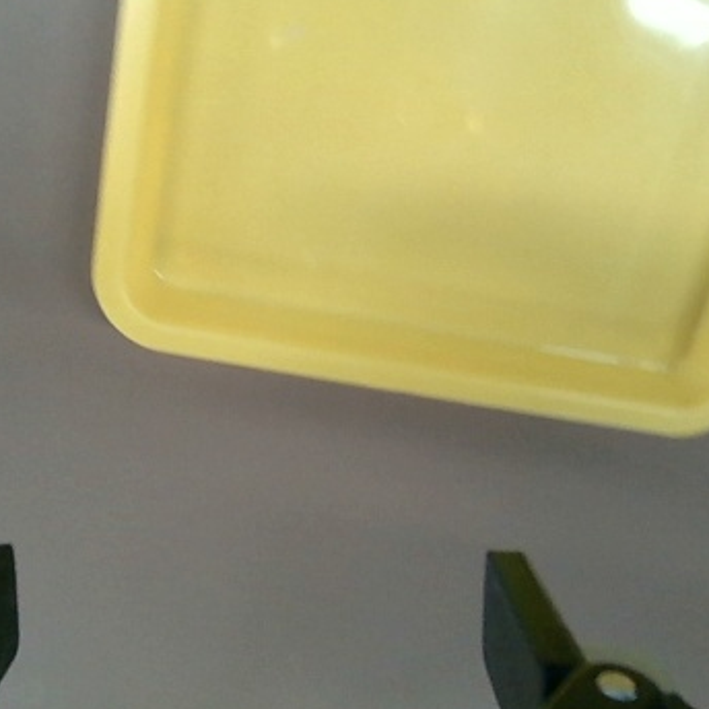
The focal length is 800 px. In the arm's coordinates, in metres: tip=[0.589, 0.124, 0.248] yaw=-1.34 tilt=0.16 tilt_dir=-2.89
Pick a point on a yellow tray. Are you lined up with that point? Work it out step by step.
Yellow tray: at (495, 79)
Spot straight below the gripper: (281, 258)
Error right in the picture: about 0.103 m
Error up in the picture: about 0.088 m
Picture right, in the arm's axes = (cos(yaw), sin(yaw)) = (cos(-1.34), sin(-1.34)) = (0.229, -0.973)
Picture up, in the arm's axes = (-sin(yaw), cos(yaw)) = (0.973, 0.229)
Move = error right * picture right + error up * picture up = 0.103 * (0.229, -0.973) + 0.088 * (0.973, 0.229) = (0.109, -0.080) m
New position = tip + move = (0.589, 0.124) + (0.109, -0.080) = (0.698, 0.044) m
Distance to move = sqrt(0.109^2 + (-0.080)^2) = 0.135 m
Lined up (within 0.02 m)? 0.135 >= 0.02, so no
